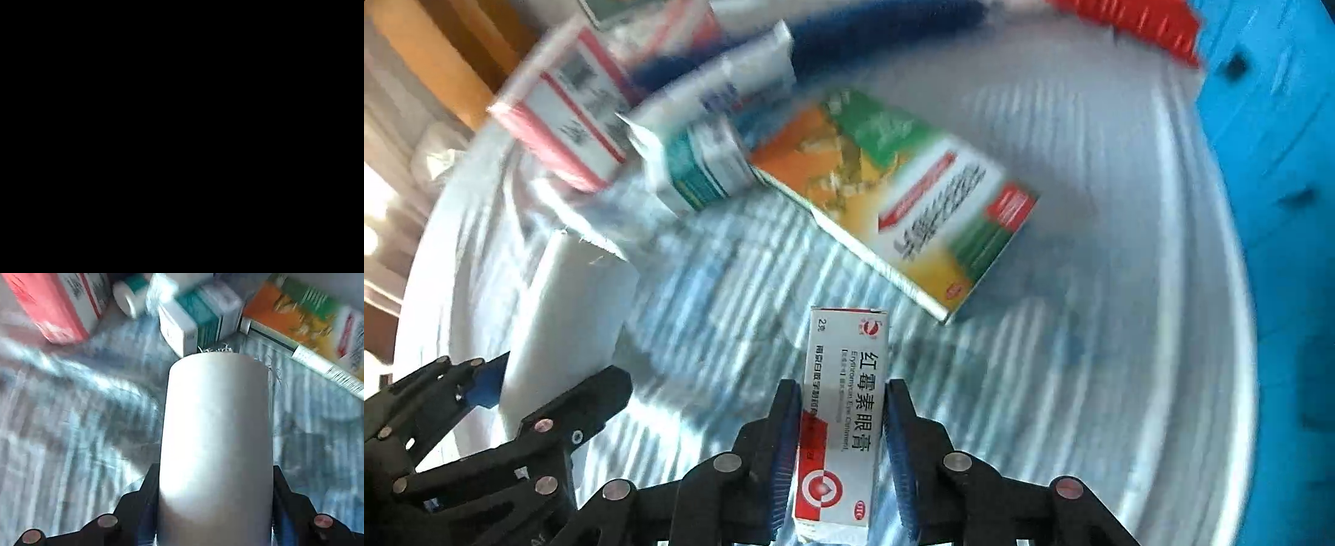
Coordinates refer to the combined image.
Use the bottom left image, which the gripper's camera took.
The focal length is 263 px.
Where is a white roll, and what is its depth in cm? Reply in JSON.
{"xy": [215, 474], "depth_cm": 9.4}
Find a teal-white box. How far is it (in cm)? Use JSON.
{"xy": [200, 320], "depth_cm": 18.6}
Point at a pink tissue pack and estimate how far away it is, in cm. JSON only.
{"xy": [56, 290], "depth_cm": 15.2}
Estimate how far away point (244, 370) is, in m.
0.11
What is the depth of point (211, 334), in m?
0.20
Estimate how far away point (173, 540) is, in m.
0.09
